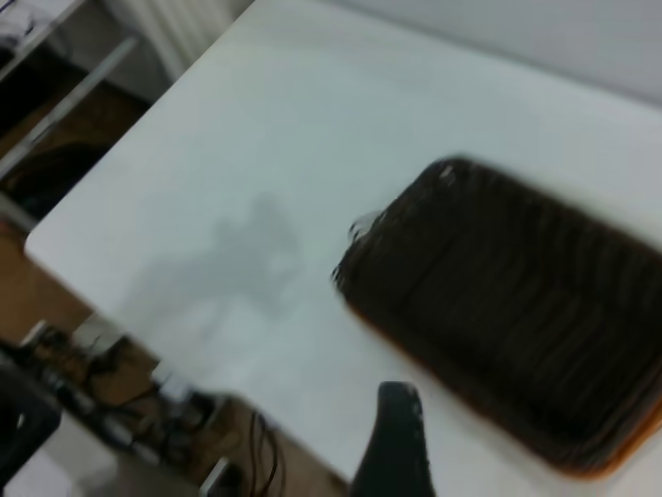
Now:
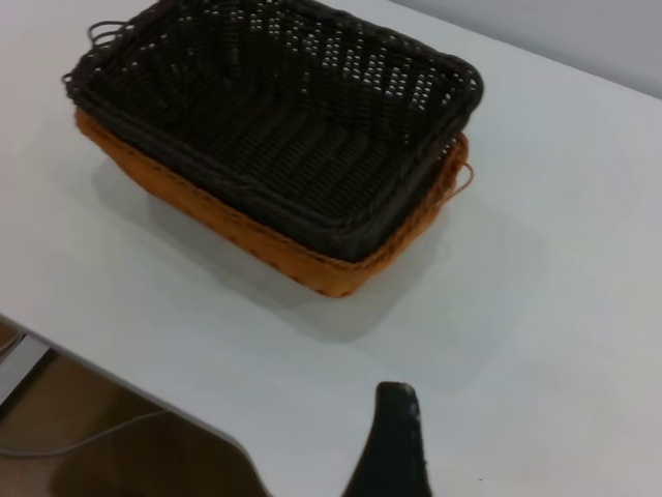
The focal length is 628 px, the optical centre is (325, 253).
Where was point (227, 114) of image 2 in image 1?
[465, 268]
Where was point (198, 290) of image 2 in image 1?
[441, 443]
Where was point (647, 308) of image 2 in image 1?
out of view
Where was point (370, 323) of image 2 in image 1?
out of view
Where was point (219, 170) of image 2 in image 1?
[456, 382]
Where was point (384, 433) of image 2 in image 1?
on the gripper
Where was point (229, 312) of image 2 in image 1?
[468, 468]
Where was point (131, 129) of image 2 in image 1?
[385, 330]
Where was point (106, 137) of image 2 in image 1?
[365, 323]
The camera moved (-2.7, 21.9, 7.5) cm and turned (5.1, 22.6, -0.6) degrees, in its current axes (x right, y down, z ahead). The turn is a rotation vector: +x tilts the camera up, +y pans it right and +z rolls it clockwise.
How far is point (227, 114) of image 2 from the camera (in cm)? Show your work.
Same point in image 1: (465, 268)
Lens distortion: small
With the camera's turn undone = (465, 268) rotated by (-5.1, -22.6, 0.6) degrees = (213, 325)
Shift in y = 325 - 114 = 211 px
Pixels from centre = 325 - 253 = 72 px
Depth = (focal length * move down - pixels from centre * move ahead) / shift = (628 * 21.9 - 72 * 7.5) / 211 = (13753.2 - 540) / 211 = 13213.2 / 211 = 62.6 cm
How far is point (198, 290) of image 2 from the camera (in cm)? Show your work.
Same point in image 1: (441, 443)
Lens distortion: small
With the camera's turn undone = (441, 443) rotated by (-5.1, -22.6, 0.6) degrees = (187, 508)
Shift in y = 508 - 290 = 218 px
Pixels from centre = 508 - 253 = 255 px
Depth = (focal length * move down - pixels from centre * move ahead) / shift = (628 * 21.9 - 255 * 7.5) / 218 = (13753.2 - 1912.5) / 218 = 11840.7 / 218 = 54.3 cm
